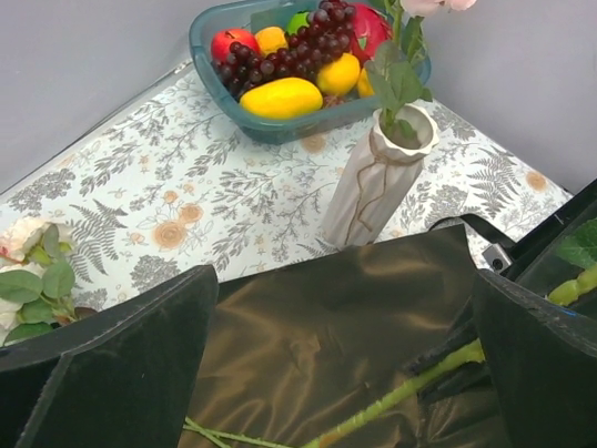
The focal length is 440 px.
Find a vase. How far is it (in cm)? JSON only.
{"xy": [377, 180], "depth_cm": 46.6}
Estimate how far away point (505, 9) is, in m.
0.676
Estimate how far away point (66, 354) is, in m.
0.074
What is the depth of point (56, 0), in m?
0.477
